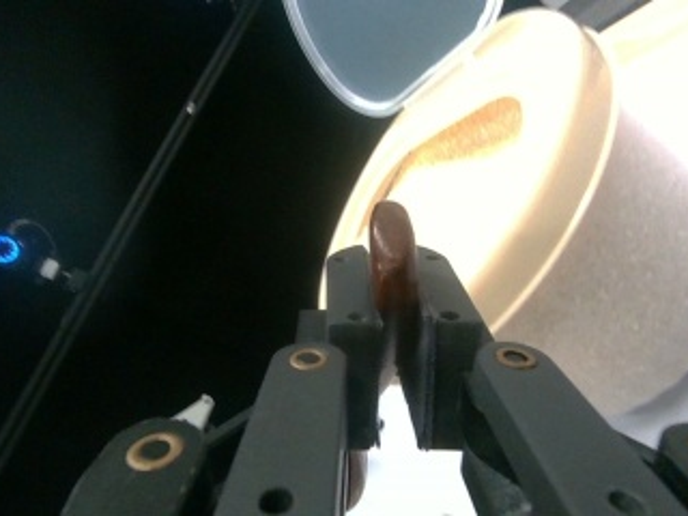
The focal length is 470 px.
<question>Need the closer of the surface at x=465, y=400 and the surface at x=31, y=63 to the camera.</question>
<answer>the surface at x=465, y=400</answer>
<question>How much distance separates the camera from the surface at x=179, y=278?</question>
<answer>47.2 in</answer>
<question>For this image, determine the depth of the surface at x=658, y=52.</question>
<answer>14.6 in</answer>
<question>Estimate the camera's range to the surface at x=63, y=196.</question>
<answer>43.3 in</answer>
<question>From where this photo was taken, how far away is the surface at x=158, y=373?</question>
<answer>45.5 in</answer>
